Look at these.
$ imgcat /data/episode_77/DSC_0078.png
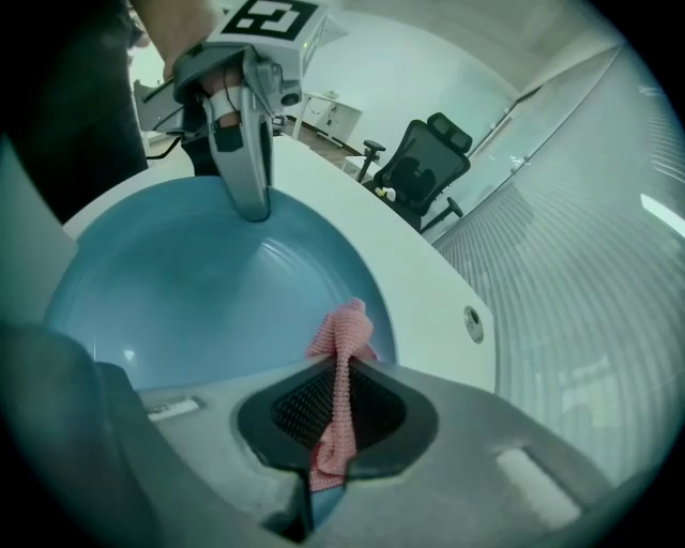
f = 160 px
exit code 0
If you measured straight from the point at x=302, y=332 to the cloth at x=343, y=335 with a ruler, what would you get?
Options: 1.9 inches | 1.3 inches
1.3 inches
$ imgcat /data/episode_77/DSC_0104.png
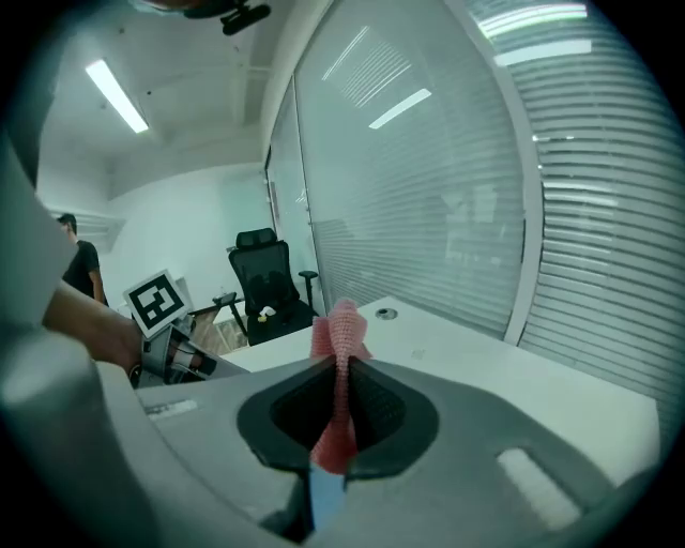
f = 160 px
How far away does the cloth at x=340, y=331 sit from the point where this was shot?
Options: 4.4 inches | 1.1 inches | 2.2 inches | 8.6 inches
4.4 inches
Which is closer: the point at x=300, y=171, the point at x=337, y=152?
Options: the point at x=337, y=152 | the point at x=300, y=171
the point at x=337, y=152
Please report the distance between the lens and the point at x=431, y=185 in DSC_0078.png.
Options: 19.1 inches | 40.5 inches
40.5 inches
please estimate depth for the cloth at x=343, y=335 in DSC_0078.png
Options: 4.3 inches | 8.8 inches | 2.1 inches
4.3 inches
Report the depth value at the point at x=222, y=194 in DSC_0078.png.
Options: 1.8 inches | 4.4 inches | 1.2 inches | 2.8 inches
4.4 inches
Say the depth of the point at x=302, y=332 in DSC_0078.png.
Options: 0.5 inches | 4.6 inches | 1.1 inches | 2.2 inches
4.6 inches
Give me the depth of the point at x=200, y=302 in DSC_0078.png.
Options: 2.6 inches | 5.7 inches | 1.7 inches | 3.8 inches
3.8 inches
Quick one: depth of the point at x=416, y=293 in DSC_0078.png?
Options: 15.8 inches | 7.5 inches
7.5 inches
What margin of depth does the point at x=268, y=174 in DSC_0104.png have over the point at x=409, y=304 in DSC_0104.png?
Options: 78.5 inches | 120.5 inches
78.5 inches
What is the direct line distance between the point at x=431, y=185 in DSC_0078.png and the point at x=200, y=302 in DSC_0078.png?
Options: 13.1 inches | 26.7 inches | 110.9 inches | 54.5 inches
54.5 inches
